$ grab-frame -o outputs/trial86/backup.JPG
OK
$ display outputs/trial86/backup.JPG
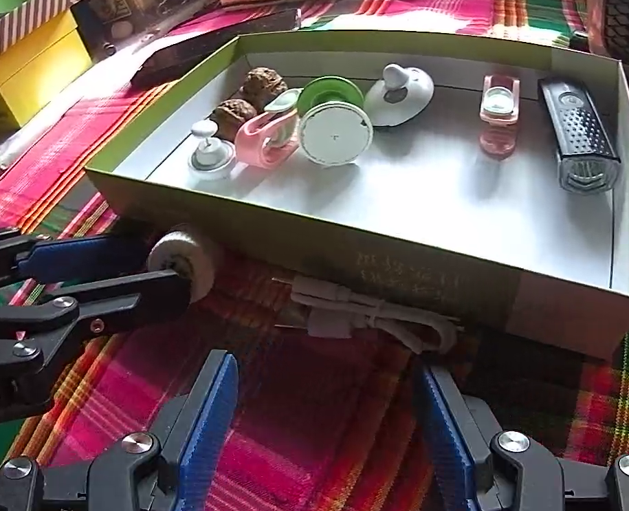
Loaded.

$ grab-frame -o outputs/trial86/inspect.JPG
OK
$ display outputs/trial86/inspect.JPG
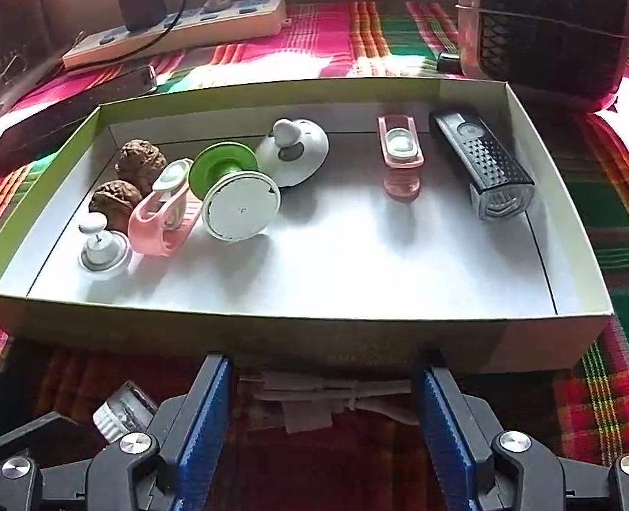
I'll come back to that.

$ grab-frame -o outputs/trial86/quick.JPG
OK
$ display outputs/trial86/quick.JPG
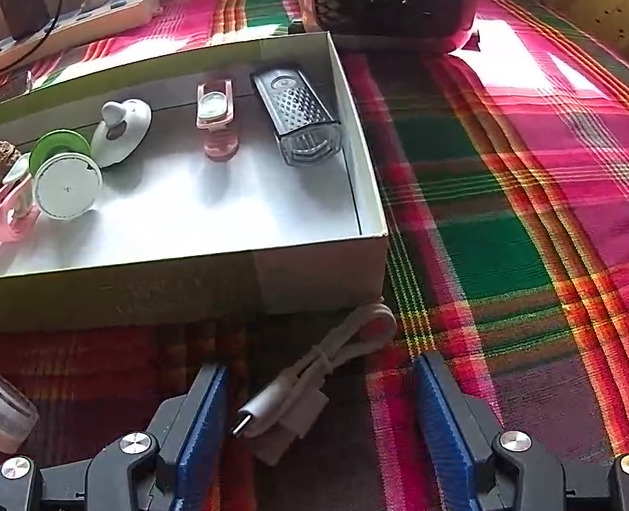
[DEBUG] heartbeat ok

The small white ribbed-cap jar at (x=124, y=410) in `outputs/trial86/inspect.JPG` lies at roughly 11.8 centimetres from the camera.
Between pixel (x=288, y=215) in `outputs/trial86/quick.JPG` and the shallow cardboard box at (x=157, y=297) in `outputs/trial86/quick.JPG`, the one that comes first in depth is the shallow cardboard box at (x=157, y=297) in `outputs/trial86/quick.JPG`.
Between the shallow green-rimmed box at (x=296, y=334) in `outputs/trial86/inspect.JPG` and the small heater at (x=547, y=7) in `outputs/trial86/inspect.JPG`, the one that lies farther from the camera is the small heater.
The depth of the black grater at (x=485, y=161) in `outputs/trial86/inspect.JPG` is 17.0 centimetres.
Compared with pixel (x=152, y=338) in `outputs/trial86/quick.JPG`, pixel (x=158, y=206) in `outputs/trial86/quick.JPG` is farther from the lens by 3.9 centimetres.
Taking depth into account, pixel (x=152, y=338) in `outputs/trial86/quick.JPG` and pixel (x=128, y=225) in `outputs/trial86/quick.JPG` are 5.9 centimetres apart.
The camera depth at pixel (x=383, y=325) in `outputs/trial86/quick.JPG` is 13.2 centimetres.
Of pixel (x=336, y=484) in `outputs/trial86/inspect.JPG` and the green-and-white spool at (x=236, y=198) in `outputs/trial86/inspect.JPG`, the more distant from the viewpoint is the green-and-white spool at (x=236, y=198) in `outputs/trial86/inspect.JPG`.
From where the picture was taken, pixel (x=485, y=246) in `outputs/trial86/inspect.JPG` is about 16.8 centimetres away.
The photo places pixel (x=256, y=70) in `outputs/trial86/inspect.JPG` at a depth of 31.1 centimetres.
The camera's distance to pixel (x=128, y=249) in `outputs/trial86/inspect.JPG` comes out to 17.4 centimetres.
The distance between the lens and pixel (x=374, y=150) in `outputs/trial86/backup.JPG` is 19.8 centimetres.
